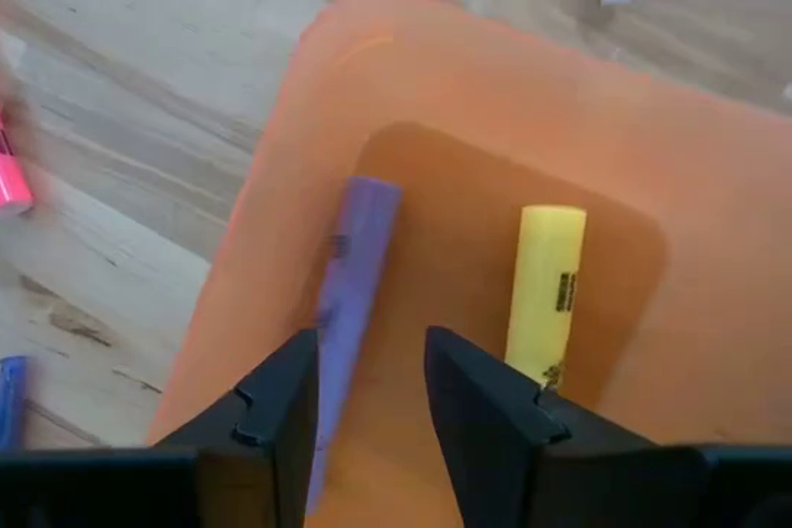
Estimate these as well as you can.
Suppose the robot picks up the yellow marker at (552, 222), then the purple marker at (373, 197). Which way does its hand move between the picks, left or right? left
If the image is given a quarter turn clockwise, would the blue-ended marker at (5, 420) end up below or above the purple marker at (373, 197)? above
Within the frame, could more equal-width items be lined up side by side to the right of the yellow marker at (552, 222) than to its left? no
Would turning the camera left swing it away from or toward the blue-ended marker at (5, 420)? toward
